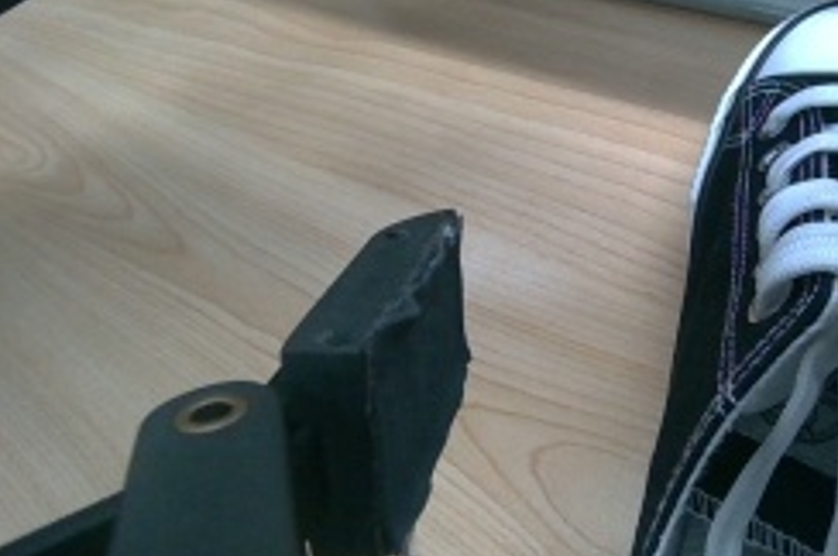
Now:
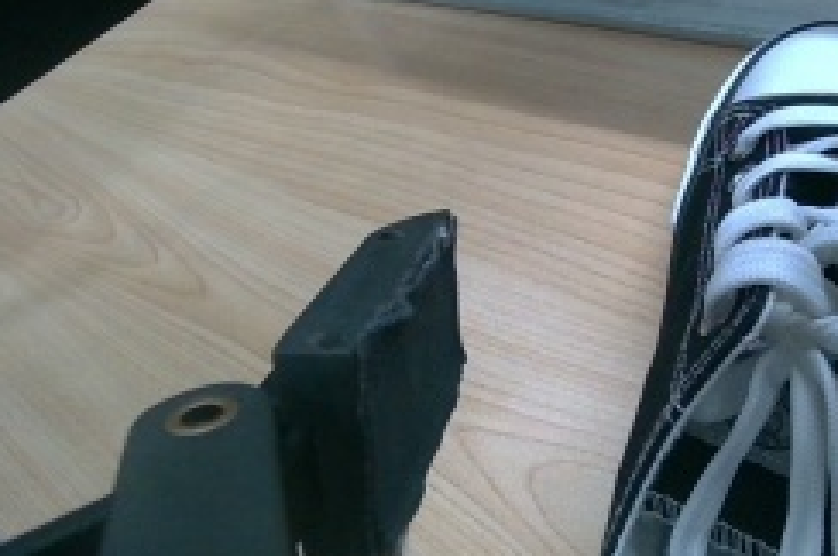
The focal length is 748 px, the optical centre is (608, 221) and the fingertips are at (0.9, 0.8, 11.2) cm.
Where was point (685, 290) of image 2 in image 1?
[717, 272]
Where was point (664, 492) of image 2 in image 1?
[706, 488]
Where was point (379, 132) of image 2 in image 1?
[371, 90]
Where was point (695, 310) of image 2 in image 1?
[735, 295]
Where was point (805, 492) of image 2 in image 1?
out of view
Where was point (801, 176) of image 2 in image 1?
out of view
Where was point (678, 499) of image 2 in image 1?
[716, 495]
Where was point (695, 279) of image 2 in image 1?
[729, 262]
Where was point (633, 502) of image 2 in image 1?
[677, 499]
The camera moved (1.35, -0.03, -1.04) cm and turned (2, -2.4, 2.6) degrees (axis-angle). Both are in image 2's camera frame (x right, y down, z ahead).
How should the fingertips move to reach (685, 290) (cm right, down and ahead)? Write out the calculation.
In image 1: (717, 272)
Lens distortion: small
Without the rotation = (717, 272) rotated by (-2, 2.4, -2.6) degrees = (752, 293)
Parallax in x = 752 − 685 = 67 px
Pixels from centre = 752 − 608 = 144 px
Depth = (focal length × move right − pixels from centre × move ahead) / parallax = (748 × 1.35 − 144 × (-1.04)) / 67 = (1009.8 − (-149.76)) / 67 = 1159.56 / 67 = 17.3 cm
Right of the camera = (x − centre x) × depth / focal length = (685 − 608) × 17.3 / 748 = 1.8 cm
Down from the camera = (y − centre y) × depth / focal length = (290 − 221) × 17.3 / 748 = 1.6 cm
Offset = (right, down, depth) − fingertips = (1.8, 1.6, 17.3) − (0.9, 0.8, 11.2) = (0.9, 0.8, 6.1) cm
Between the fingers? no
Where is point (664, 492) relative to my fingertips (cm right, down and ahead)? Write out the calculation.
In image 1: (706, 488)
Lens distortion: small
Without the rotation = (706, 488) rotated by (-2, 2.4, -2.6) degrees = (752, 514)
Parallax in x = 752 − 664 = 88 px
Pixels from centre = 752 − 608 = 144 px
Depth = (focal length × move right − pixels from centre × move ahead) / parallax = (748 × 1.35 − 144 × (-1.04)) / 88 = (1009.8 − (-149.76)) / 88 = 1159.56 / 88 = 13.2 cm
Right of the camera = (x − centre x) × depth / focal length = (664 − 608) × 13.2 / 748 = 1.0 cm
Down from the camera = (y − centre y) × depth / focal length = (492 − 221) × 13.2 / 748 = 4.8 cm
Offset = (right, down, depth) − fingertips = (1.0, 4.8, 13.2) − (0.9, 0.8, 11.2) = (0.1, 4.0, 2.0) cm
Between the fingers? no
